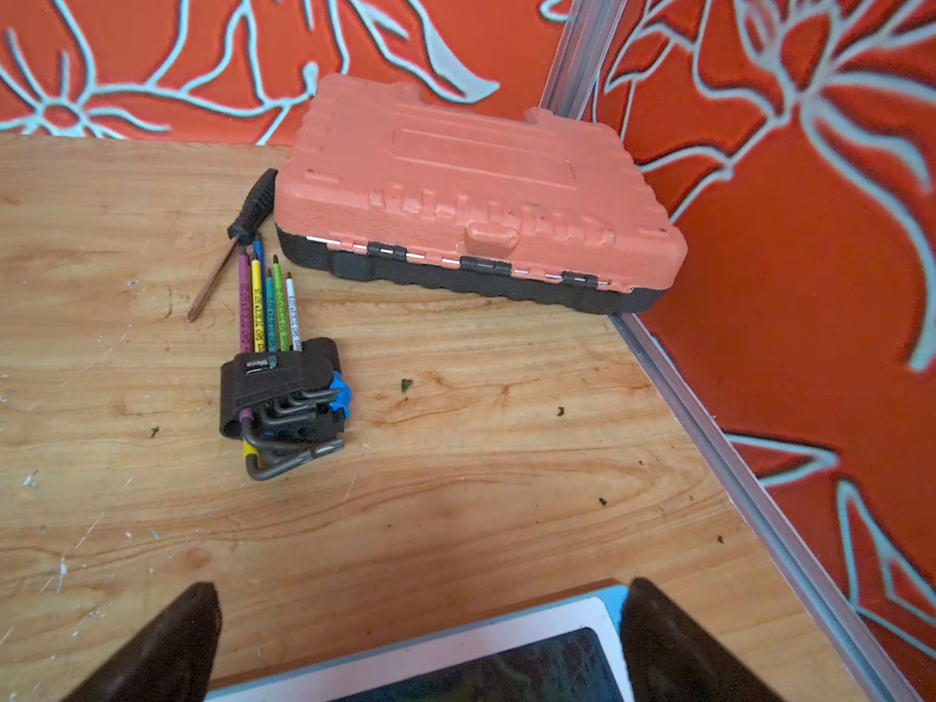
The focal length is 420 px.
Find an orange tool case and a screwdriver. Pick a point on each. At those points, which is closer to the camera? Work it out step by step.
Orange tool case: pixel (435, 196), depth ≈ 25.9 cm
Screwdriver: pixel (259, 204), depth ≈ 29.8 cm
Depths: 25.9 < 29.8
Closer to the camera: orange tool case
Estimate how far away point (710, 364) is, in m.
0.325
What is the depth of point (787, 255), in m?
0.271
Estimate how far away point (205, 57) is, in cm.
35.6
